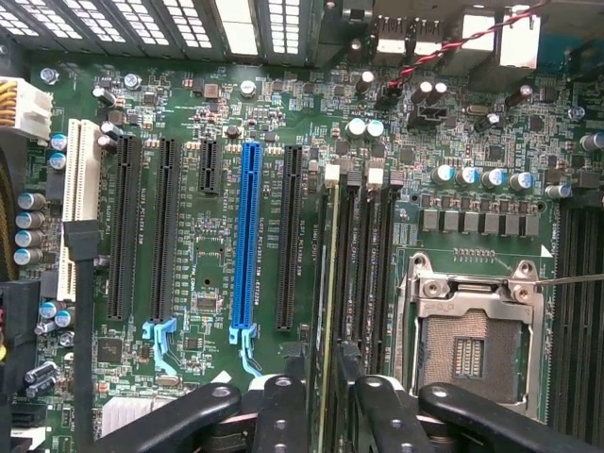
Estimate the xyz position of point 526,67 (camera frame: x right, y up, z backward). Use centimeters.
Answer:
(10.0, 7.3, -16.3)

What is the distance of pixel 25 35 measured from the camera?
17.4 centimetres

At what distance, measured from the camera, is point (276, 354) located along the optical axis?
18.8cm

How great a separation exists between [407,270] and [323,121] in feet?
0.286

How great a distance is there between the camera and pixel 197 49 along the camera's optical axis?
17.8 cm

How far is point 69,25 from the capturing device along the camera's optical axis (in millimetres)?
162

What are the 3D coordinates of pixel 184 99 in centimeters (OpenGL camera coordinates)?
(-5.9, 6.7, -18.8)

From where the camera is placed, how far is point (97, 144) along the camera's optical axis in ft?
0.593

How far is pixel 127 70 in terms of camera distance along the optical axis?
0.615ft

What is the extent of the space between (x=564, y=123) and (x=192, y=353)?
0.743ft

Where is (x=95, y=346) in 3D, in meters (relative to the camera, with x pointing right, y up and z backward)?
(-0.104, -0.059, -0.187)

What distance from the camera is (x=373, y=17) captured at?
0.566 feet

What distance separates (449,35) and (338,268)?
0.123 metres

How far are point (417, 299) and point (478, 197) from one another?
6.2cm

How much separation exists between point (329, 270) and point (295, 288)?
0.064 feet

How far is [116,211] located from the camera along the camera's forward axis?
0.182m

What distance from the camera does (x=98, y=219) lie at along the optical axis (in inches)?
7.36

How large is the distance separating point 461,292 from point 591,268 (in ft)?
0.228
